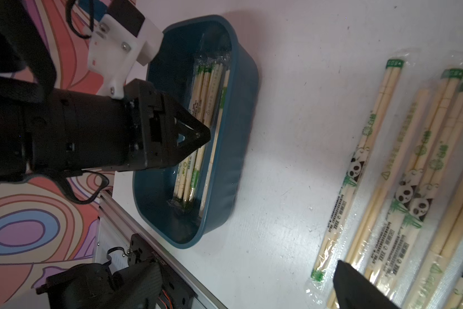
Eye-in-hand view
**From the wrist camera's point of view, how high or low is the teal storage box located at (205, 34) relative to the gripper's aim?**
That's 4.7 inches up, gripper frame.

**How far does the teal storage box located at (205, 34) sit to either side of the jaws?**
Looks like 2.3 inches to the left.

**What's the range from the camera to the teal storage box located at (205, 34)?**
Estimated at 9.2 inches.

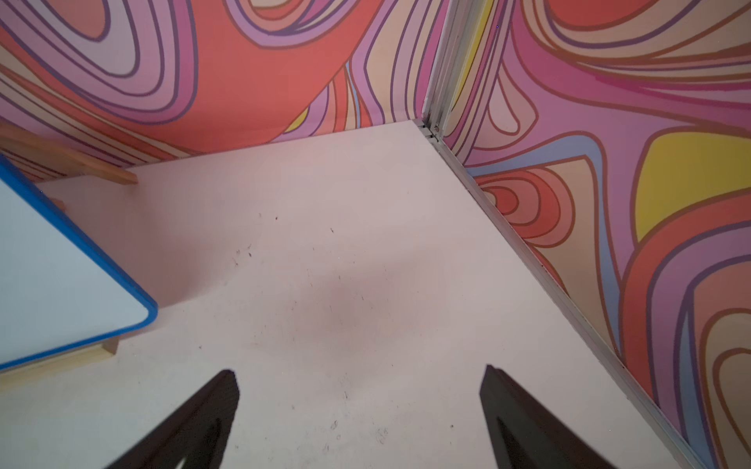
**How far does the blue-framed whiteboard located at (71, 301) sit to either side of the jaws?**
Looks like 7.7 inches to the left.

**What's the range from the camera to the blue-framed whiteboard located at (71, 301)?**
Estimated at 6.8 inches.

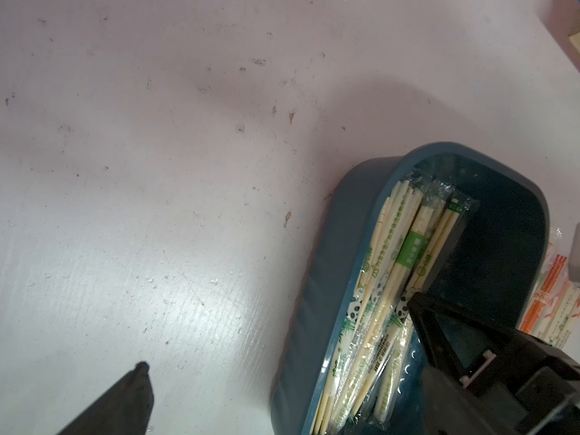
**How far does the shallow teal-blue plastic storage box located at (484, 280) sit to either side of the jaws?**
Looks like 6.7 inches to the right.

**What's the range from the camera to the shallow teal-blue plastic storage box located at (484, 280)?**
Estimated at 9.5 inches.

